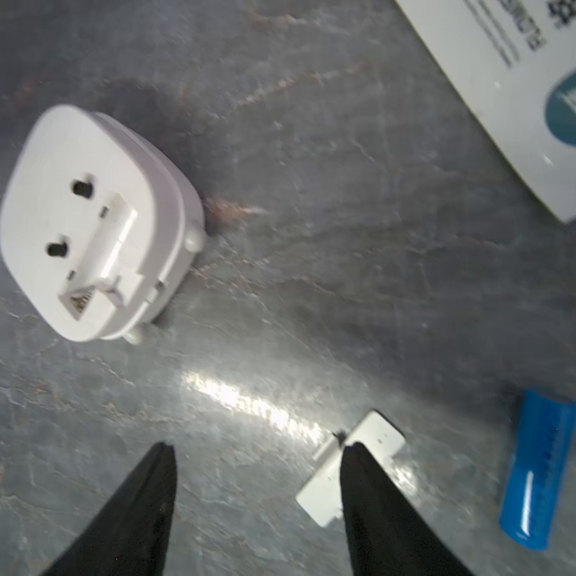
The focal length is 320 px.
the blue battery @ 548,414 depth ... 0.11 metres
